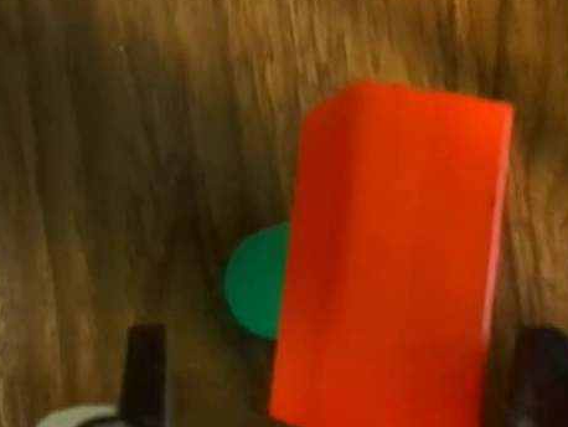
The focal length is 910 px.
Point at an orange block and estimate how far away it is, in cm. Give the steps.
Location: (391, 266)
Opposite edges: (285, 251), (497, 276)
Size in the image = √((497 − 285)² + (276 − 251)²) = 213 px
Actual size ≈ 3.9 cm
Distance = focal length × actual size / size in the image = 910 × 3.9 / 213 = 16.7 cm
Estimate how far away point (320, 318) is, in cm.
15.8
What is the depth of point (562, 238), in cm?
25.8
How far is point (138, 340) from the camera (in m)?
0.155
